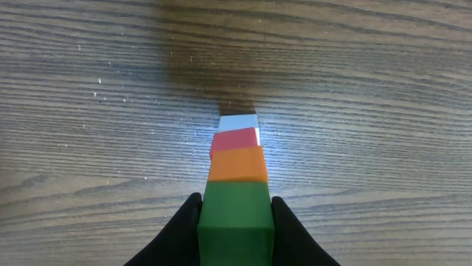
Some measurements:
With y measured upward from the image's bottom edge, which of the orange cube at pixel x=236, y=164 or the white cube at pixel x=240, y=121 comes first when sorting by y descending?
the white cube

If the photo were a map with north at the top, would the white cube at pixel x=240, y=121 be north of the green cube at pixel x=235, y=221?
yes

